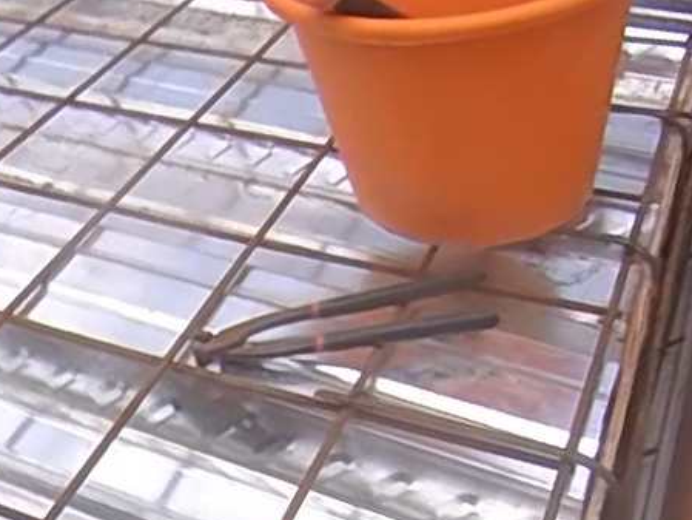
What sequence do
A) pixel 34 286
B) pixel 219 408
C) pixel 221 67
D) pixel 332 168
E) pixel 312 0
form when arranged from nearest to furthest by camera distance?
1. pixel 312 0
2. pixel 219 408
3. pixel 34 286
4. pixel 332 168
5. pixel 221 67

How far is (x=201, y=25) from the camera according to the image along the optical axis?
4.121 feet

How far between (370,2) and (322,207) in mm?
353

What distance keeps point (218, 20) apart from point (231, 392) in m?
0.722

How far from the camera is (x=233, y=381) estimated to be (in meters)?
0.692

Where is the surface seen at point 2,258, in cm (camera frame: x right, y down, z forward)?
(-29.8, -0.1, 80.9)

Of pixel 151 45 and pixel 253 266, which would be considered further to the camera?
pixel 151 45

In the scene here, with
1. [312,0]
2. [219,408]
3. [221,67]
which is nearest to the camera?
[312,0]

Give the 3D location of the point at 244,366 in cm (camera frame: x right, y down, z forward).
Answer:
(-7.7, 7.9, 70.3)

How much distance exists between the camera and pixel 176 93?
3.383 ft

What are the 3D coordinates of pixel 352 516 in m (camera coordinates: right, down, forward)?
(0.004, 0.181, 0.667)

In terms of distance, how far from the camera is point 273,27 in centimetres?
125.6

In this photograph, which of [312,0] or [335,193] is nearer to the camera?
[312,0]

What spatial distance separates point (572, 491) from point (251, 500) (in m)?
0.227

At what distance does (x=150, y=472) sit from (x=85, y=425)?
0.253 feet

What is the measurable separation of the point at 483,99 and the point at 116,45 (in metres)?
0.627

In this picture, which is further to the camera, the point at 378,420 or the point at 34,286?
the point at 34,286

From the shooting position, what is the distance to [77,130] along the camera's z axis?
105.5 centimetres

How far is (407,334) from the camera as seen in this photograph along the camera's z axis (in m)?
0.700

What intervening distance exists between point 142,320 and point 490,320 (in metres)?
0.275

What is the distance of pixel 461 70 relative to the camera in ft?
1.974

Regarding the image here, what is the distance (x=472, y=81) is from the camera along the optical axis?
1.991 ft

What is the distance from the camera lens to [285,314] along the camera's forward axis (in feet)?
2.364
